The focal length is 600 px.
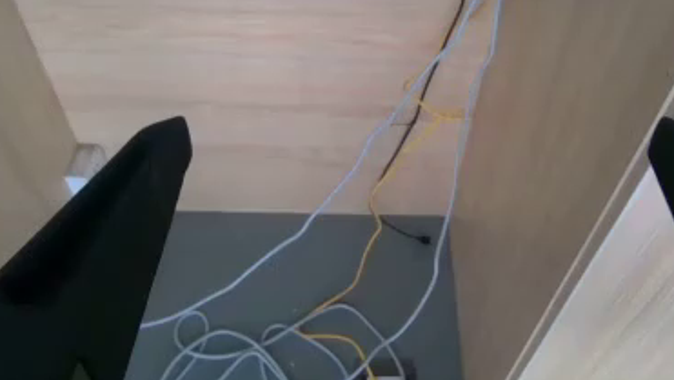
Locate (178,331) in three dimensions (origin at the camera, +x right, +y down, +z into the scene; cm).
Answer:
(-29.3, 26.7, 120.8)

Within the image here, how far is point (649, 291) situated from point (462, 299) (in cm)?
58.8

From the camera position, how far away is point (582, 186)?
601 millimetres

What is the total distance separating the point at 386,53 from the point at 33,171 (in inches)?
24.08

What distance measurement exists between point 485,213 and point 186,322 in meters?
0.61

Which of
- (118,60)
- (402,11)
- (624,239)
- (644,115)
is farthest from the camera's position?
(118,60)

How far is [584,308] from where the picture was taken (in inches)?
25.02

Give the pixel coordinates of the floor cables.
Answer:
[267, 362]

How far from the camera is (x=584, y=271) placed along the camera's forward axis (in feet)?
1.94

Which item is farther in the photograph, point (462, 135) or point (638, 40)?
point (462, 135)

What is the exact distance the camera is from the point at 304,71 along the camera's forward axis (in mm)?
1046

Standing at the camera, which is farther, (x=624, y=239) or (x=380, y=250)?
(x=380, y=250)

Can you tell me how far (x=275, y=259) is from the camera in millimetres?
1290

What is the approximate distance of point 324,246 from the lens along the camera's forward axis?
51.26 inches

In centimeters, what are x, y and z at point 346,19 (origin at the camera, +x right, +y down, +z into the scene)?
(1.8, -26.8, 95.8)

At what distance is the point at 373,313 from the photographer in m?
1.21

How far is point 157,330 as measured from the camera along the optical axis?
1.21 meters

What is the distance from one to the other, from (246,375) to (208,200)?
38.1cm
